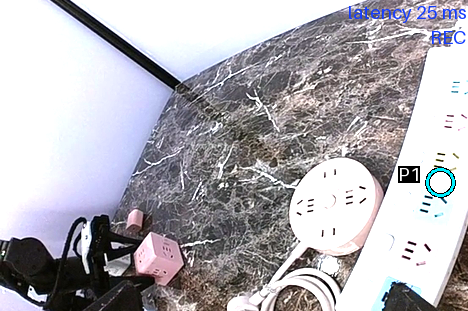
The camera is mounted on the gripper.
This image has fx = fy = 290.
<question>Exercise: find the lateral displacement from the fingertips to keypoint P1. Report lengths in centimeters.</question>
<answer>right 15.0</answer>
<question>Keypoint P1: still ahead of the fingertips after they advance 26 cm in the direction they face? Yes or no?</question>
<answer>no</answer>
